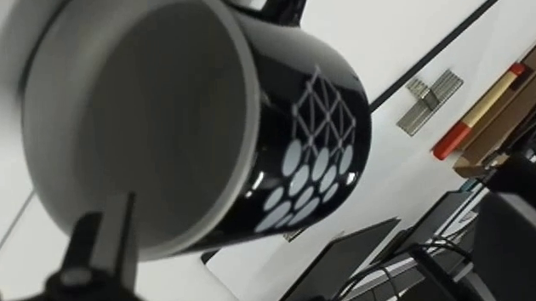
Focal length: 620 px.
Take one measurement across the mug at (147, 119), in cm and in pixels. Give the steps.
Physical size ≈ 10.9 cm
Opposite edges: (27, 162), (338, 53)
Size in pixels = √((338 - 27)² + (162 - 53)²) = 330 px
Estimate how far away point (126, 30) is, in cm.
21.1
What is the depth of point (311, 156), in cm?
18.4
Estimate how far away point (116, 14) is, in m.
0.199
